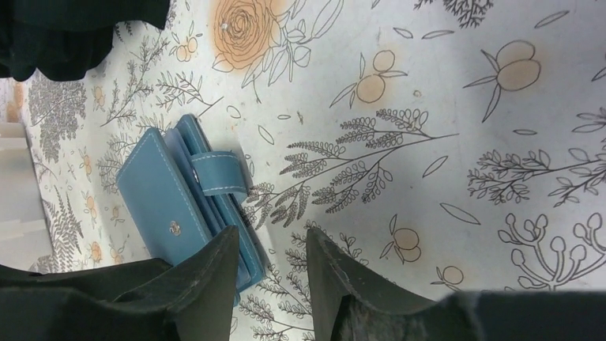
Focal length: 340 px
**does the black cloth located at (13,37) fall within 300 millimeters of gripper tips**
yes

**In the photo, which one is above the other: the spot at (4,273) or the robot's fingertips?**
the robot's fingertips

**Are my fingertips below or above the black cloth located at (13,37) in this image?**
below

